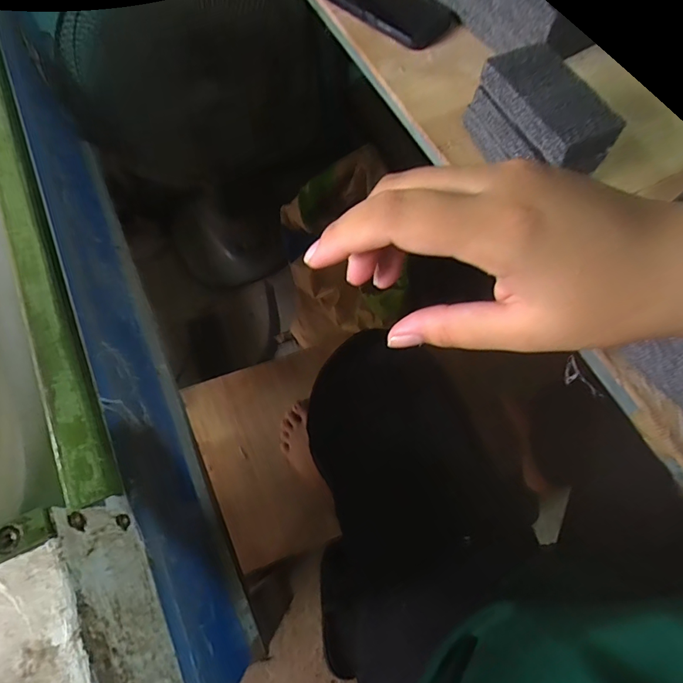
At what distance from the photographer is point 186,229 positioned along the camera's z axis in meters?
1.222

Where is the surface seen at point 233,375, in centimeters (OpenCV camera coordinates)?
(-24.9, 7.9, 101.8)

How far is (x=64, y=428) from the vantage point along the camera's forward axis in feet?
1.002

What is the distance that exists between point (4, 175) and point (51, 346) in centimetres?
18.0

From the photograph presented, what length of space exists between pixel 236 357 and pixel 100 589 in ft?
3.219

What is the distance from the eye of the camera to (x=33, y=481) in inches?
12.21

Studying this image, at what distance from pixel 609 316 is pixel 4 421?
0.391 metres

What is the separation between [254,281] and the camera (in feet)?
4.026

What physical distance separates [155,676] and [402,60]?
64.0 centimetres

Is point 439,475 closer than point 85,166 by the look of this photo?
Yes

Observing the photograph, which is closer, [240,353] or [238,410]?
[238,410]

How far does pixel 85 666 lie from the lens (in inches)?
8.78

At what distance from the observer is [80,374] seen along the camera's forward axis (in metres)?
0.326

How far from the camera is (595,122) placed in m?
0.387

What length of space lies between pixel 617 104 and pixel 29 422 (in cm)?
67.2

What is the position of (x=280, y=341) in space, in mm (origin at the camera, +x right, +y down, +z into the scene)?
(-171, 1, 1229)

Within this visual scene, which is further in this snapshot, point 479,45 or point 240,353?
point 240,353

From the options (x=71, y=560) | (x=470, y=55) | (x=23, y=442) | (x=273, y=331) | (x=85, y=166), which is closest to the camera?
(x=71, y=560)

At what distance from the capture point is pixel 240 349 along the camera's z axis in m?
1.260

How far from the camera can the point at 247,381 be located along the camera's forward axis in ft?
3.337

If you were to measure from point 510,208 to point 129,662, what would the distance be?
0.322 metres

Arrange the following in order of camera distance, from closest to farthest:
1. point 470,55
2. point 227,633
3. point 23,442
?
point 23,442 → point 227,633 → point 470,55

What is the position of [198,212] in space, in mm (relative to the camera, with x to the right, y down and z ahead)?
(-389, -350, 1194)
